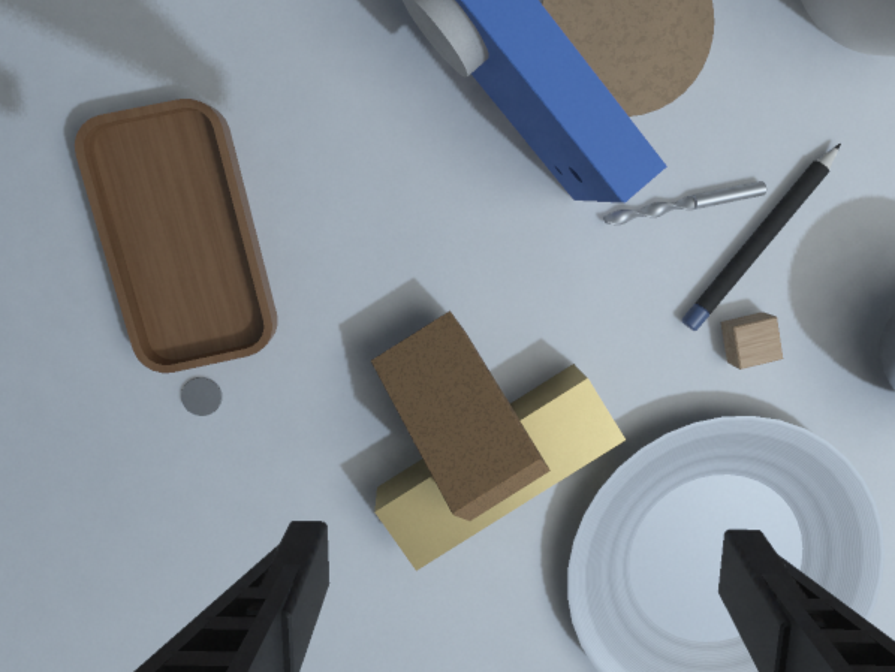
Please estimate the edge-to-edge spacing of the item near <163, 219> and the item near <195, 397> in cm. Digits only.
0.8
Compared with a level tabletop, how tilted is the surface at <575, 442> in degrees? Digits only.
0
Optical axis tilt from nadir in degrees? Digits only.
12
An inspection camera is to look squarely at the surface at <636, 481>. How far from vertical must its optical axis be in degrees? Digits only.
24
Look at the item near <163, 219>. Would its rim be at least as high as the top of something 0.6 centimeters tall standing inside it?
Yep.
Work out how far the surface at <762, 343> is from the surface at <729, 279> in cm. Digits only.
3.8
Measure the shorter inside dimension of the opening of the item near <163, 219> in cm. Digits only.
6.0
